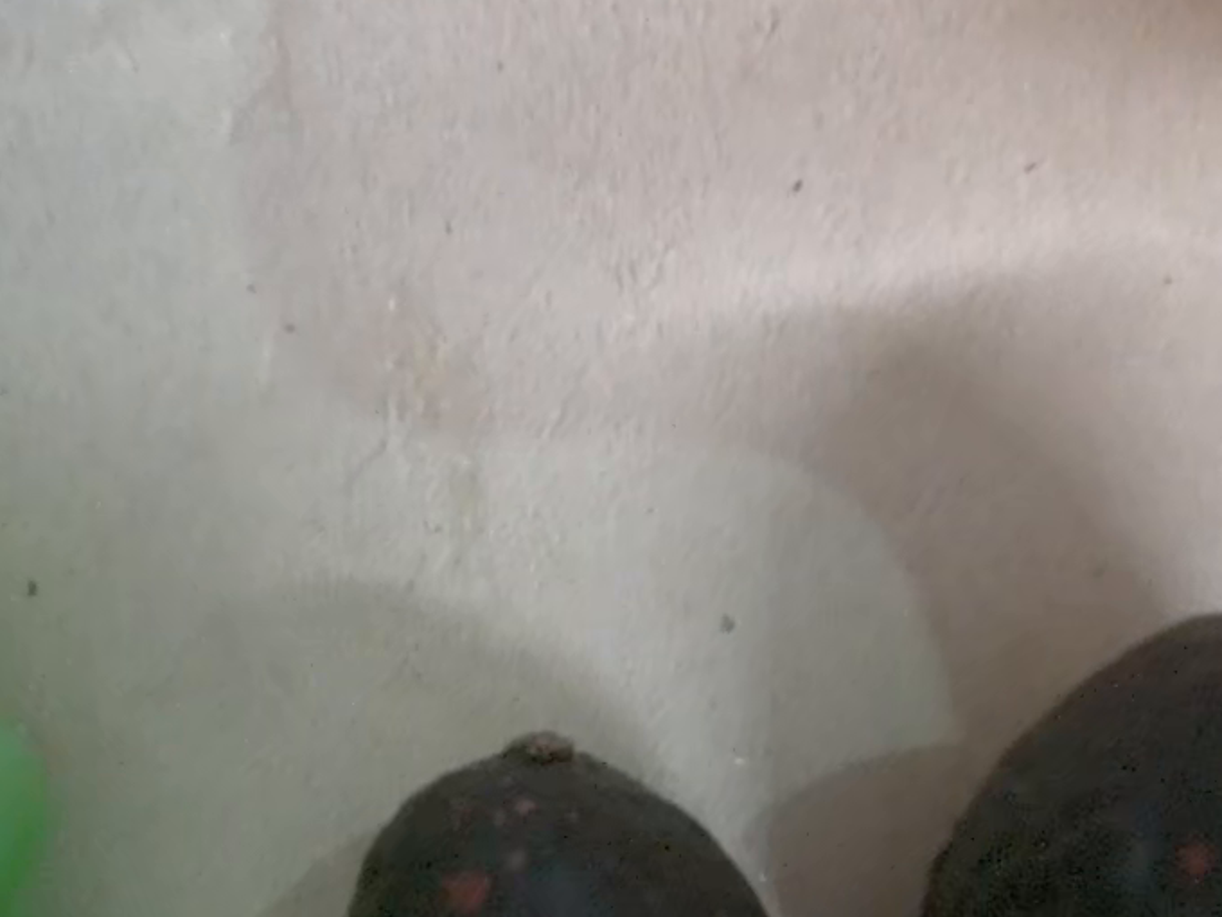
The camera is 4.7 inches above the work surface.
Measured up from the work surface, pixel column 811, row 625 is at 0.0 inches.
